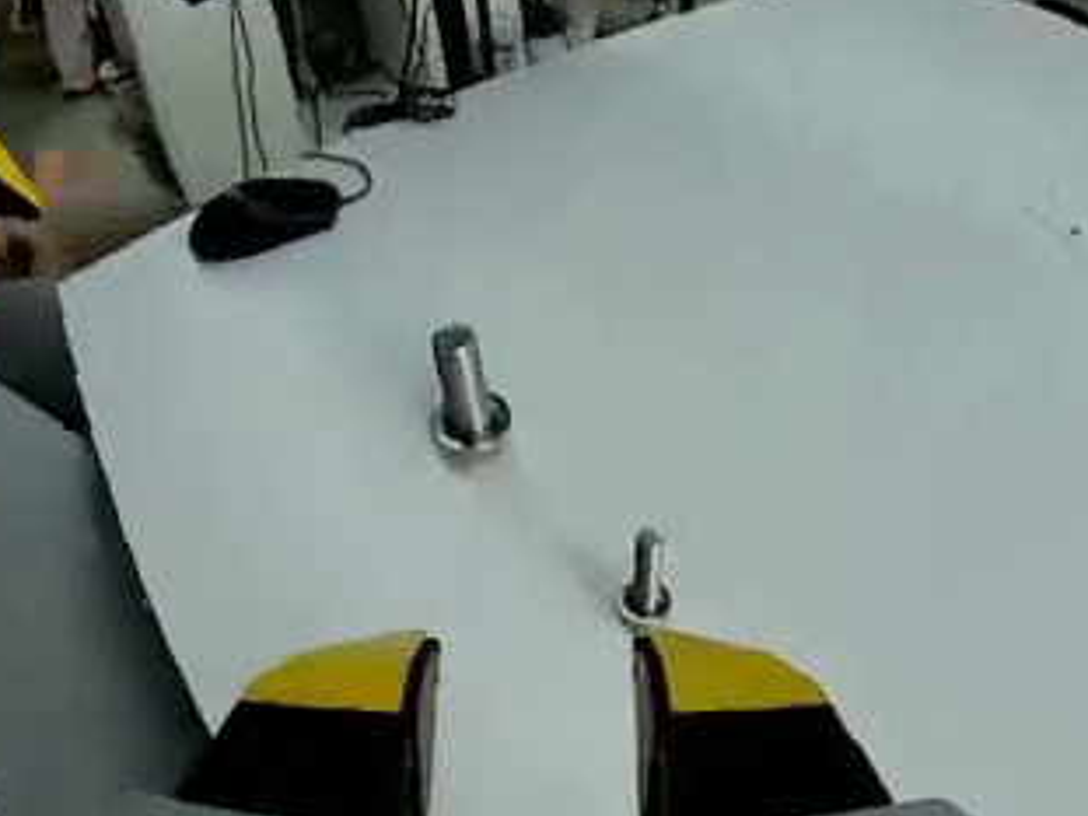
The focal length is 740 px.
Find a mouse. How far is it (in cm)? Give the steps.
Location: (257, 215)
Opposite edges: (191, 239), (333, 188)
Apparent size = sqrt((333 - 191)^2 + (239 - 188)^2) = 151 px
True size: about 11.1 cm
Distance from the camera = focal length * true size / apparent size = 740 * 11.1 / 151 = 54.4 cm
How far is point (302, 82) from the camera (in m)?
2.18
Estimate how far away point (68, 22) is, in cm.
286.3
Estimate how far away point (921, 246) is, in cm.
41.8
